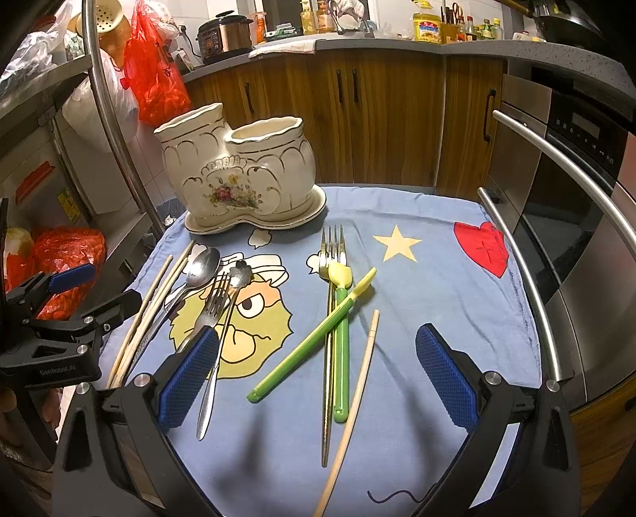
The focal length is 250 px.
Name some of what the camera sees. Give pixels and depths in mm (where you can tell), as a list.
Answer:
- gold fork (332, 255): 248 mm
- bar handle (572, 160)
- blue cartoon cloth (417, 278): 213 mm
- cream boot-shaped ceramic holder (239, 175): 223 mm
- lone chopstick (358, 390): 150 mm

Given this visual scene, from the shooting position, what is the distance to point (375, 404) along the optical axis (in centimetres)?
14.2

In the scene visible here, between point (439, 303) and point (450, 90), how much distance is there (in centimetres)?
92.5

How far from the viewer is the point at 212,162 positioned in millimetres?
219

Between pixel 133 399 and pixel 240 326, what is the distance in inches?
5.89

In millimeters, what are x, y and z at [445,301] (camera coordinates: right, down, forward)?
(114, 36, 190)

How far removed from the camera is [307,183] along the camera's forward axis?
0.808 ft

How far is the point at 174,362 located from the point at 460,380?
0.10 m

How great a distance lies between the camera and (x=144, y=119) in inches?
25.78

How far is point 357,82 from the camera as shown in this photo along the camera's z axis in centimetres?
78.6

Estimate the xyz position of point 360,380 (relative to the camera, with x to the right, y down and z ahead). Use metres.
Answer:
(0.032, 0.084, 0.155)

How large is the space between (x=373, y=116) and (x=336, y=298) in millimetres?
961

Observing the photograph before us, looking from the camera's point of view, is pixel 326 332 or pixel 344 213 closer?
pixel 326 332

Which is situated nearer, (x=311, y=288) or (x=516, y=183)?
(x=311, y=288)

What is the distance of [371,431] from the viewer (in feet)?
0.42

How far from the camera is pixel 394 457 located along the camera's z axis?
113 mm

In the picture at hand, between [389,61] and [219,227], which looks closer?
[219,227]

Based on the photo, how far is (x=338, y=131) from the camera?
96.7 cm
